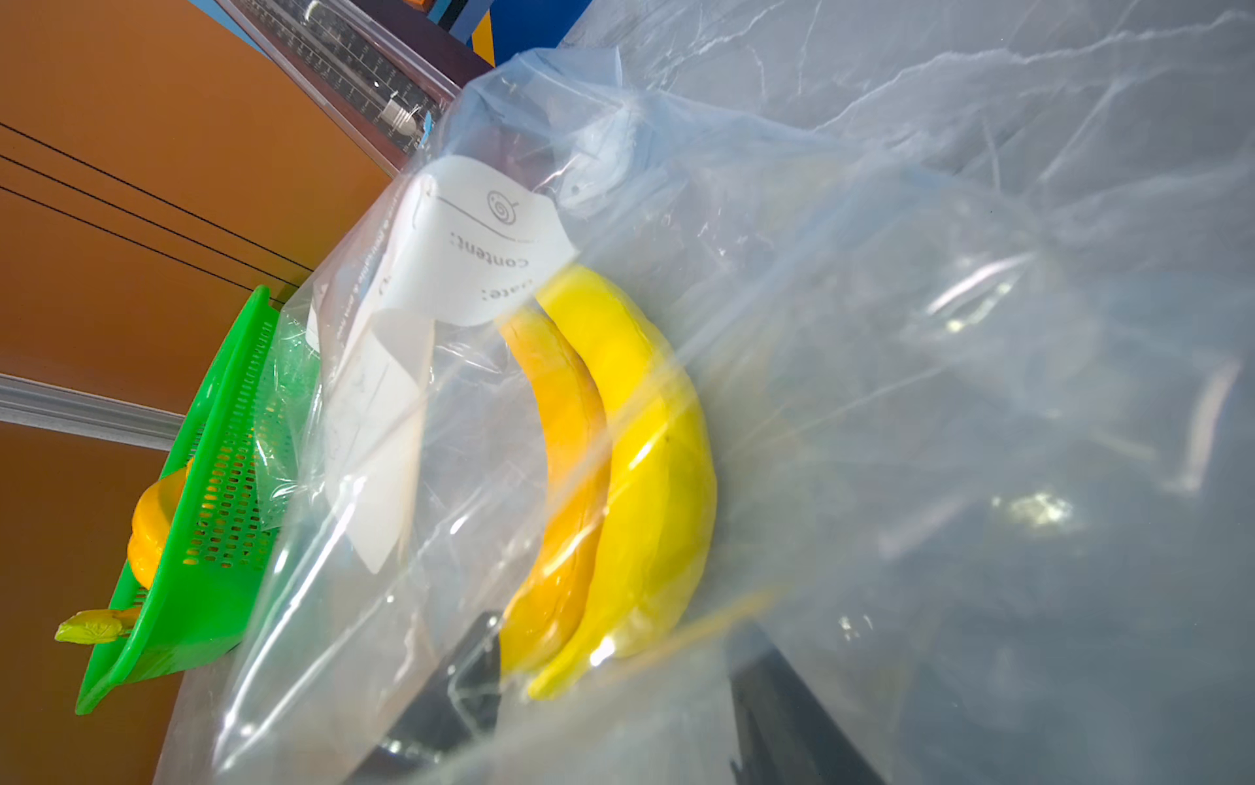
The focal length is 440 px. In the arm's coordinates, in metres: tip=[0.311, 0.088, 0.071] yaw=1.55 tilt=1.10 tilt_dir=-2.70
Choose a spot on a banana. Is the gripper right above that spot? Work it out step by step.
Banana: pixel (659, 511)
Where the gripper would land: (750, 630)
Offset right in the picture: about -0.007 m
Offset up in the picture: about 0.030 m
Picture right, in the arm's axes = (cos(yaw), sin(yaw)) = (cos(1.55), sin(1.55)) = (0.021, 1.000)
Picture up, in the arm's axes = (-sin(yaw), cos(yaw)) = (-1.000, 0.021)
Move = offset right * picture right + offset up * picture up = -0.007 * (0.021, 1.000) + 0.030 * (-1.000, 0.021) = (-0.030, -0.006) m
Target = tip + move = (0.311, 0.088) + (-0.030, -0.006) = (0.281, 0.082) m
Distance to move = sqrt((-0.030)^2 + (-0.006)^2) = 0.031 m
Lined up (within 0.02 m)? 0.031 >= 0.02, so no
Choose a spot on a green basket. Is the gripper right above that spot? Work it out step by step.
Green basket: pixel (198, 603)
Where the gripper would land: (750, 630)
Offset right in the picture: about -0.442 m
Offset up in the picture: about 0.010 m
Picture right, in the arm's axes = (cos(yaw), sin(yaw)) = (cos(1.55), sin(1.55)) = (0.021, 1.000)
Picture up, in the arm's axes = (-sin(yaw), cos(yaw)) = (-1.000, 0.021)
Move = offset right * picture right + offset up * picture up = -0.442 * (0.021, 1.000) + 0.010 * (-1.000, 0.021) = (-0.019, -0.442) m
Target = tip + move = (0.311, 0.088) + (-0.019, -0.442) = (0.292, -0.354) m
Distance to move = sqrt((-0.019)^2 + (-0.442)^2) = 0.442 m
Lined up (within 0.02 m)? 0.442 >= 0.02, so no
